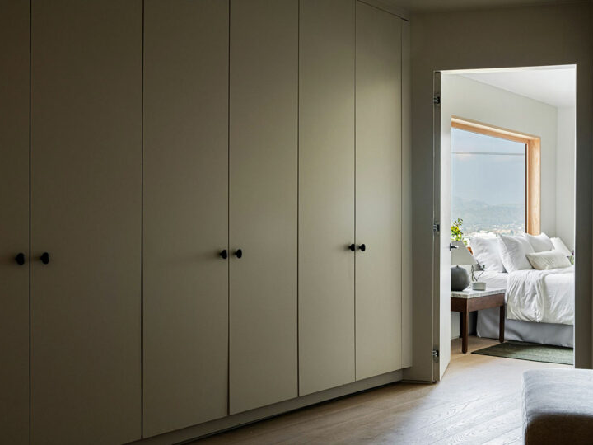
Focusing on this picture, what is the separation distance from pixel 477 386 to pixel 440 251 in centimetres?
88

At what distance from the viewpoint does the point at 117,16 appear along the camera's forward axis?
2.69 meters

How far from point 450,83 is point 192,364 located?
3.77m

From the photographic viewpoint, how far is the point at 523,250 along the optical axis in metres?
6.12

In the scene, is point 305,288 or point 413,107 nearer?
point 305,288

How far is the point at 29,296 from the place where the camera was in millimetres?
2417

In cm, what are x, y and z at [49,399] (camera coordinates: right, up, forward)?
(-97, -69, 247)

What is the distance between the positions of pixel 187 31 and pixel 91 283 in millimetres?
1233

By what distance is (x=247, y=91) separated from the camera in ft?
10.4

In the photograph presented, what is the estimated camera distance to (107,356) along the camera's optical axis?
8.65 feet

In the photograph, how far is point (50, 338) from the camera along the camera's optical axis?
247 cm

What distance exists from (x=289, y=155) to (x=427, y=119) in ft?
3.82

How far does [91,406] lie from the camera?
2.58 metres

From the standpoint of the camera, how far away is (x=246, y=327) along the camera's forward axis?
3152mm

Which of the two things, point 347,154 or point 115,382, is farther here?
point 347,154

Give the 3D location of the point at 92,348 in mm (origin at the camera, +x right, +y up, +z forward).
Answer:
(-837, -520, 2591)

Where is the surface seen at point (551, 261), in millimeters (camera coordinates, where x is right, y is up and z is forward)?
(2483, -381, 6054)

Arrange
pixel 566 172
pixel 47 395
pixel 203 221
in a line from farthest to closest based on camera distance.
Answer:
pixel 566 172
pixel 203 221
pixel 47 395

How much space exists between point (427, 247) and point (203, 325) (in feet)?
5.63

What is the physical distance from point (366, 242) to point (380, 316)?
48 cm

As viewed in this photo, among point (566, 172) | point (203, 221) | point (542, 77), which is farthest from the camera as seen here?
point (566, 172)
